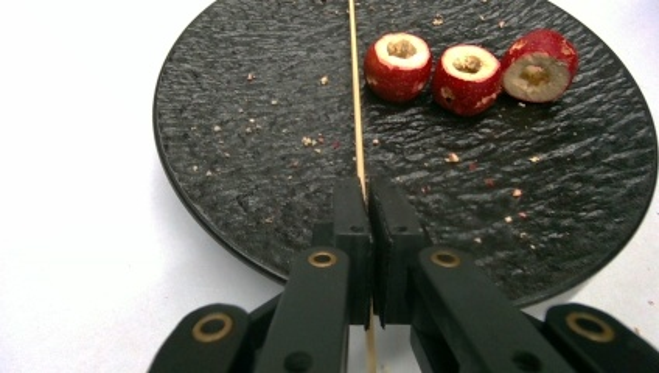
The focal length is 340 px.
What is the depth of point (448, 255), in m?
0.071
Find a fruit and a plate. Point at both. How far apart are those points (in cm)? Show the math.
Fruit: pixel (398, 58), depth ~ 14.6 cm
Plate: pixel (252, 106), depth ~ 14.9 cm
Offset in the image plane ~ 6.7 cm
Depth offset = 14.9 - 14.6 = 0.3 cm
Distance = sqrt(offset in the image plane**2 + depth offset**2) = sqrt(6.7**2 + 0.3**2) = 6.7 cm
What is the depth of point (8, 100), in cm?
16.9
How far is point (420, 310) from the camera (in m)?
0.071
